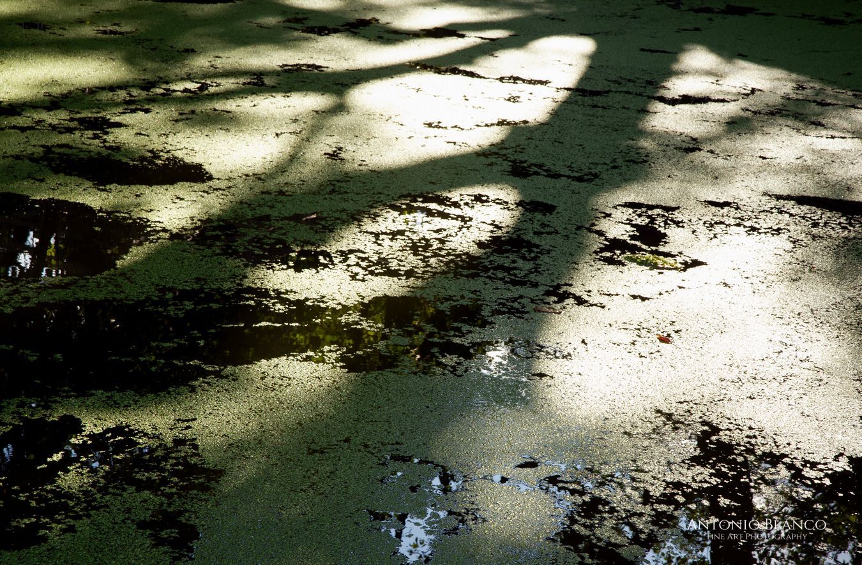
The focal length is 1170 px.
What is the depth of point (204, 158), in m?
5.375
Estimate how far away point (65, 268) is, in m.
4.377
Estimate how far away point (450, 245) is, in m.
4.810
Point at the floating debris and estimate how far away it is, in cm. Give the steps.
Pixel: (652, 261)
Endpoints: (622, 256), (682, 266)
Size in the image = √((682 - 622)² + (266 - 256)²) = 61 px
True size ≈ 25.0 cm
Depth = focal length · true size / size in the image = 1170 · 25.0 / 61 = 479.5 cm
